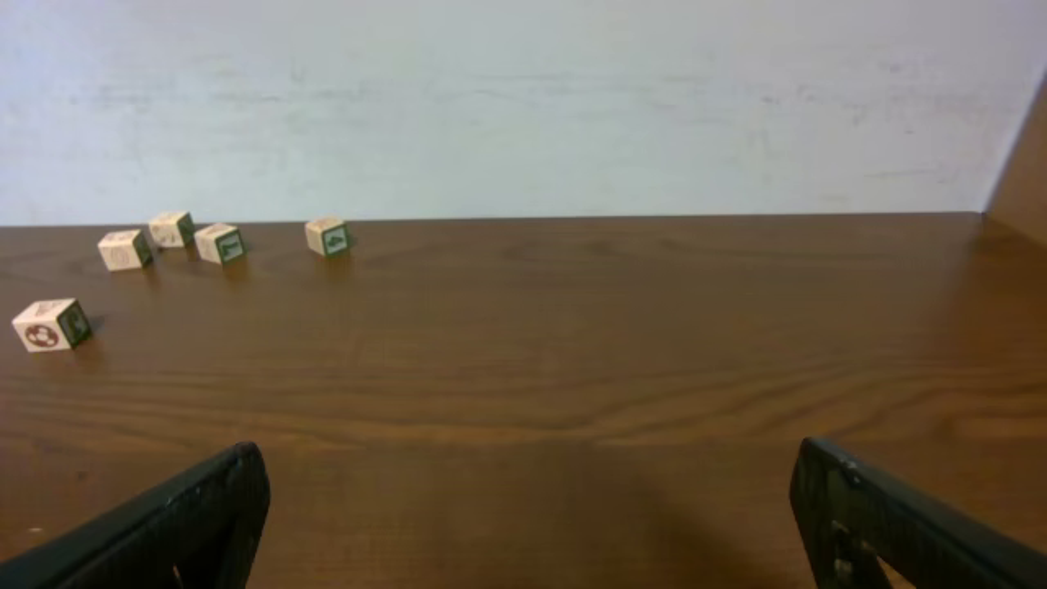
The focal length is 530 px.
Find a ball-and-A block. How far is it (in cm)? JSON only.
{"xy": [53, 326], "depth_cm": 39.3}
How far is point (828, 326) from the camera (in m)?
0.430
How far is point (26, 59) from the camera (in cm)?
52.1
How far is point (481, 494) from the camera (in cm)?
29.3
